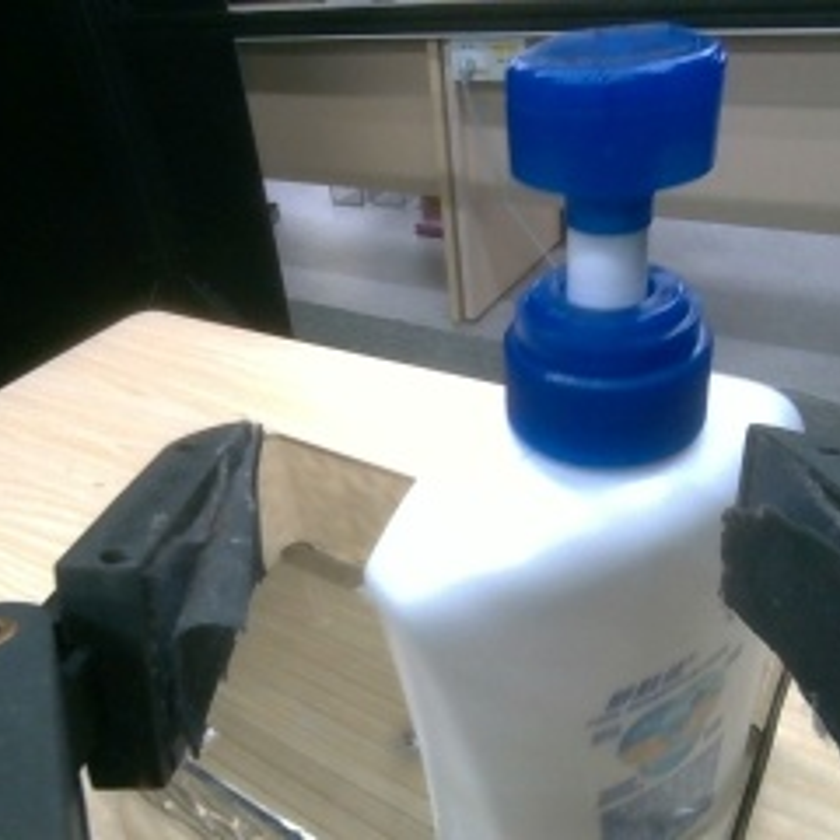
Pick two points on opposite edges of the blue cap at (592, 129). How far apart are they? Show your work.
True span ≈ 3.0 cm
Endpoints: (509, 129), (715, 129)
Span in pixels = 715 - 509 = 206 px
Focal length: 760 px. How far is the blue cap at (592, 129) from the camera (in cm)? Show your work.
Depth = focal length × true span / span in pixels = 760 × 3.0 / 206 = 11.1 cm
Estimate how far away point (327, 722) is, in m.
0.34
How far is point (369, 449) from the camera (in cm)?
50.0
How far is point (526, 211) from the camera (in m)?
2.01
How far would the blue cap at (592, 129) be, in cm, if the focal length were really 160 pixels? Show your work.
Depth = focal length × true span / span in pixels = 160 × 3.0 / 206 = 2.3 cm
